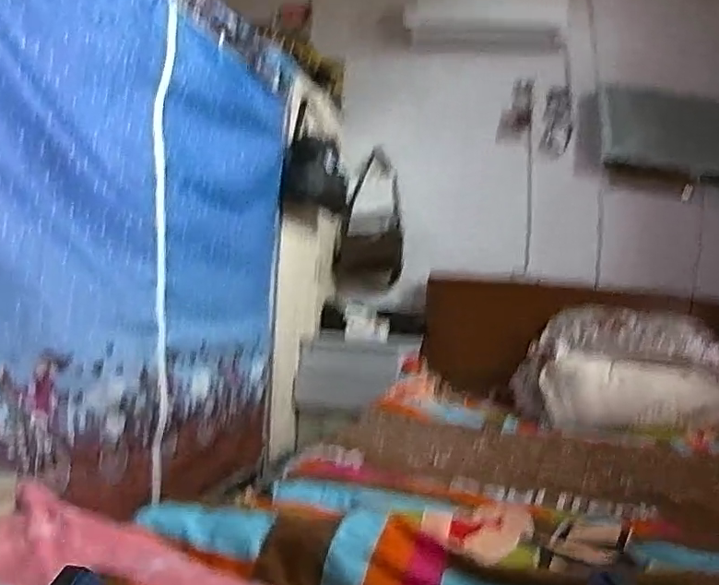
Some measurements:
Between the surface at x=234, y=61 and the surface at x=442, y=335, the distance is 5 feet.
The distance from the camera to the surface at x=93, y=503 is 3 feet.
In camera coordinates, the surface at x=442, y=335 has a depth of 8 feet.
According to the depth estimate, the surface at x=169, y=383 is 4 feet from the camera.
